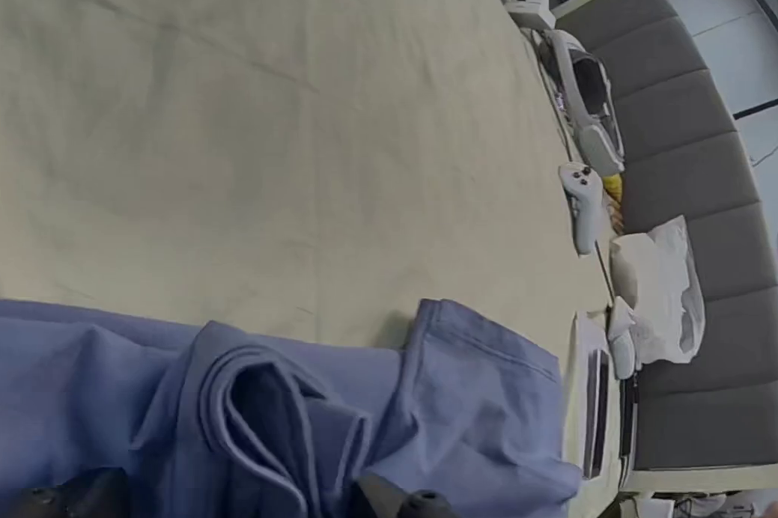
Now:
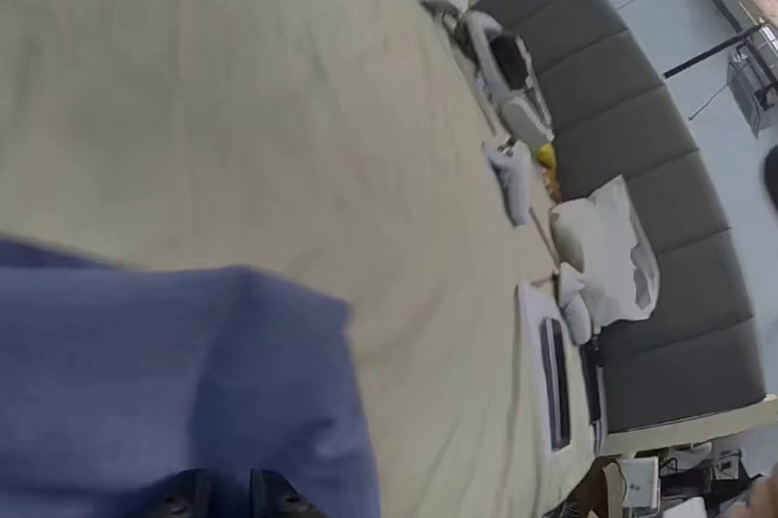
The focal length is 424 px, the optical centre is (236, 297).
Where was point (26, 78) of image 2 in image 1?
[164, 56]
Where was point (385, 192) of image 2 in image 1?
[477, 212]
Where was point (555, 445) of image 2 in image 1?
[587, 474]
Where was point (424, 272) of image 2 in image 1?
[502, 294]
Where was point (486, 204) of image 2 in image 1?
[557, 230]
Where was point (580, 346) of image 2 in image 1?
[622, 381]
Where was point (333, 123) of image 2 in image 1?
[438, 137]
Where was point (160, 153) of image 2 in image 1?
[291, 153]
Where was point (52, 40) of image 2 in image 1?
[187, 18]
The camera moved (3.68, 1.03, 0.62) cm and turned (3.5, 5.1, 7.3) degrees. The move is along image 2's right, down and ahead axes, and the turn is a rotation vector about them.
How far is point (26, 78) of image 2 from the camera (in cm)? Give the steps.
Match in image 1: (164, 56)
Lens distortion: too large to triangulate
Depth by eye ≈ 16.4 cm
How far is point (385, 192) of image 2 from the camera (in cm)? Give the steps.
Match in image 1: (477, 212)
Lens distortion: too large to triangulate
Depth by eye ≈ 29.6 cm
